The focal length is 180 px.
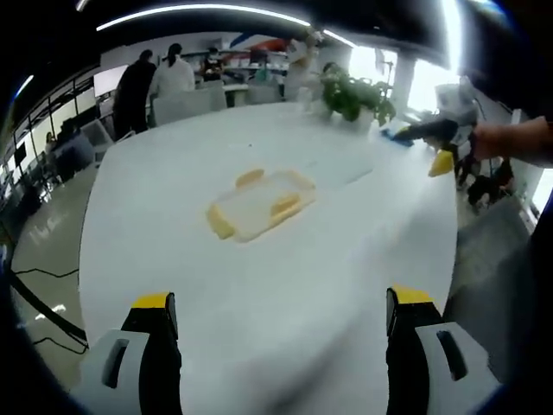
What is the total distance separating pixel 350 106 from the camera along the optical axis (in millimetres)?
693

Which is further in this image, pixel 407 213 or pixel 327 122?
pixel 327 122

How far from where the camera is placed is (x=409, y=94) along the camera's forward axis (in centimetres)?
329.0

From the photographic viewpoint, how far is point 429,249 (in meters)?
0.254

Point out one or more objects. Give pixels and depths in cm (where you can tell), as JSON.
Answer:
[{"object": "clear plastic food container", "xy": [259, 202]}, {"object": "big white table", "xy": [363, 258], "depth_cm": 24.3}, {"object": "green plant", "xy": [353, 97], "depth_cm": 65.0}]

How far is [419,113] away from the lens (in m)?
3.279

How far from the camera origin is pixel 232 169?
404mm

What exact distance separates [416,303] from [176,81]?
236.6cm

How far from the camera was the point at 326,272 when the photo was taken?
0.739 ft

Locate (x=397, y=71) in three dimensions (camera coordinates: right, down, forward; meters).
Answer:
(3.141, -3.707, 3.180)

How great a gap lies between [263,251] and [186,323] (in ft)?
0.468

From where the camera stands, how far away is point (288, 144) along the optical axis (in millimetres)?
530

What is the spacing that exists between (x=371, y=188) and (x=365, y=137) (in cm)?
42.0

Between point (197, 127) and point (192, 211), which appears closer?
point (192, 211)

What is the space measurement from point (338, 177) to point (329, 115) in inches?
25.84

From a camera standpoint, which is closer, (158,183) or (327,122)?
(158,183)

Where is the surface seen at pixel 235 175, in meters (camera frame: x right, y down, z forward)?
(-0.099, -0.068, 0.382)

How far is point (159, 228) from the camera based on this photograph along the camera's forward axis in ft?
0.840
